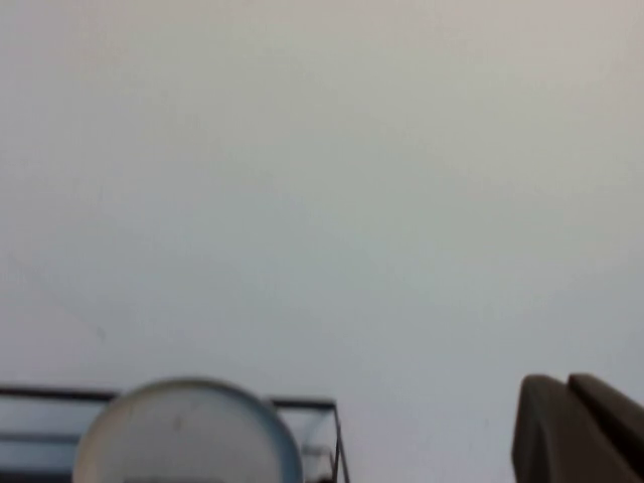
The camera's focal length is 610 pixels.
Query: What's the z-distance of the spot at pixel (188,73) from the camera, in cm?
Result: ~56.3 centimetres
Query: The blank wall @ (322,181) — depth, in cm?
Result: ~59.4 centimetres
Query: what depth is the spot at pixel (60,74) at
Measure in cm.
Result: ~54.4 centimetres
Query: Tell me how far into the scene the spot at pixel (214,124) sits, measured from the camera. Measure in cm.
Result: ~57.1 centimetres
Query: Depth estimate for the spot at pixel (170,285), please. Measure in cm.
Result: ~58.0 centimetres
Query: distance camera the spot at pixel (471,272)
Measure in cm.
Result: ~63.3 centimetres
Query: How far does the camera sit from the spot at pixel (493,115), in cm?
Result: ~61.9 centimetres
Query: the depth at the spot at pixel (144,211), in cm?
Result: ~56.7 centimetres
